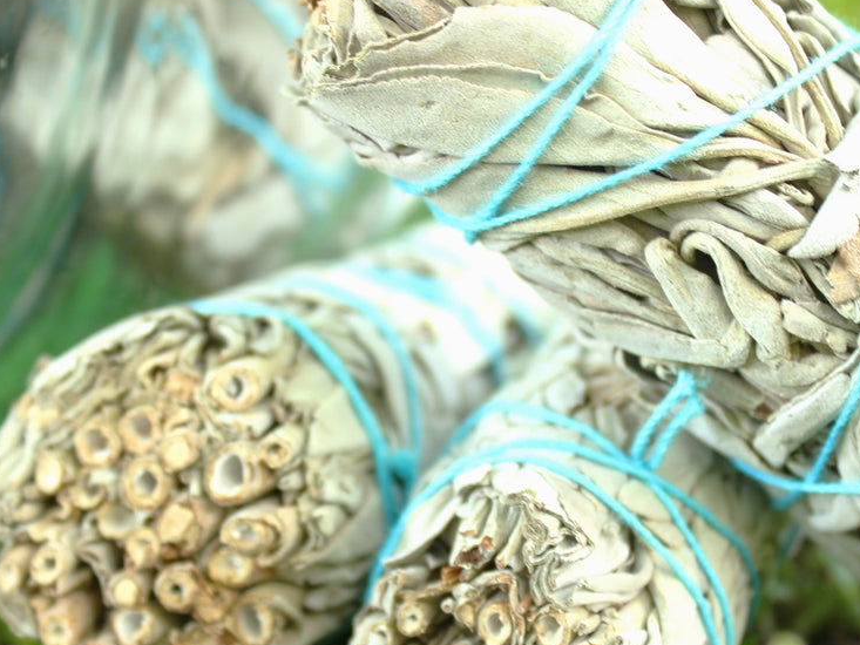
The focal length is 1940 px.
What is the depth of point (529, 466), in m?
0.193
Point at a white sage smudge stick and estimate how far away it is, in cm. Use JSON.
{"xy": [237, 461], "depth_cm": 19.9}
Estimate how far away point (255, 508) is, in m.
0.200
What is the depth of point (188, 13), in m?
0.241
